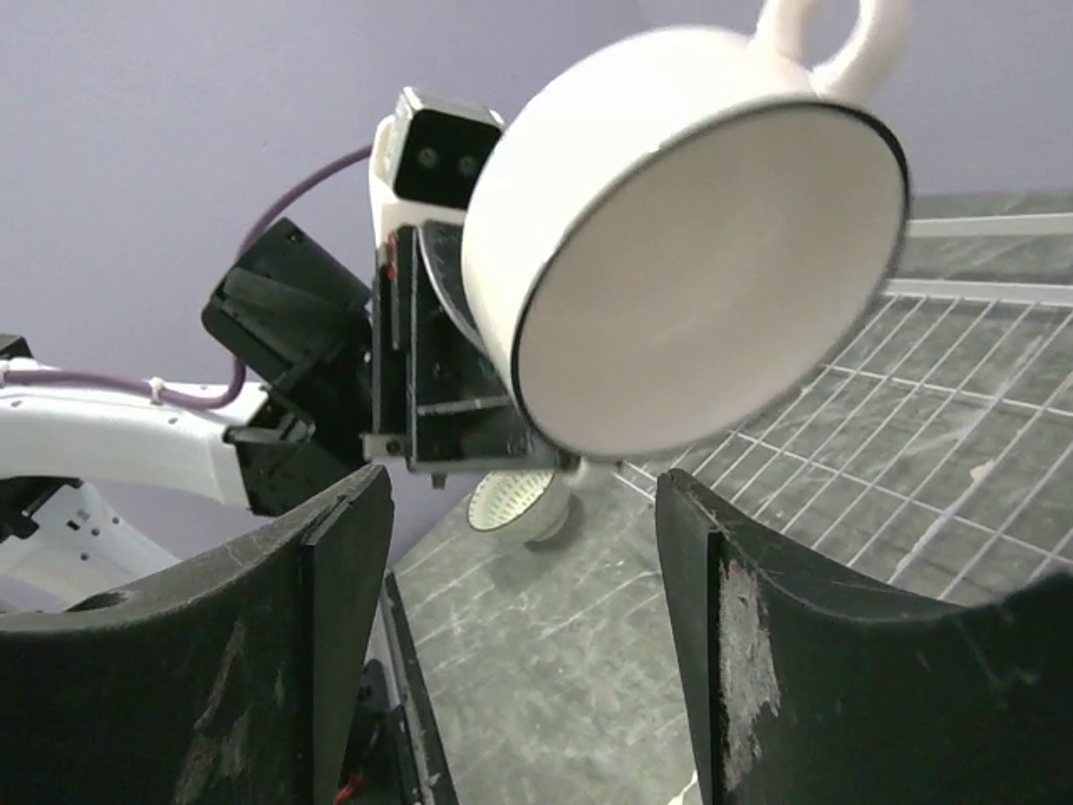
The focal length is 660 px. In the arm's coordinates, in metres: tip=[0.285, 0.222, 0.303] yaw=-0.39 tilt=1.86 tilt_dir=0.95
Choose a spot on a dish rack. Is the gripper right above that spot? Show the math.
Dish rack: at (917, 462)
Spot straight below the gripper: below the picture
Offset right in the picture ~ 0.106 m
Offset up in the picture ~ 0.250 m
Picture right, in the arm's axes = (cos(yaw), sin(yaw)) = (cos(-0.39), sin(-0.39)) = (0.925, -0.380)
Picture up, in the arm's axes = (-sin(yaw), cos(yaw)) = (0.380, 0.925)
Move = offset right * picture right + offset up * picture up = 0.106 * (0.925, -0.380) + 0.250 * (0.380, 0.925) = (0.193, 0.191) m
Goal = tip + move = (0.285, 0.222) + (0.193, 0.191) = (0.478, 0.413) m
Distance to move = sqrt(0.193**2 + 0.191**2) = 0.272 m
Lined up (within 0.02 m)? 0.272 >= 0.02, so no
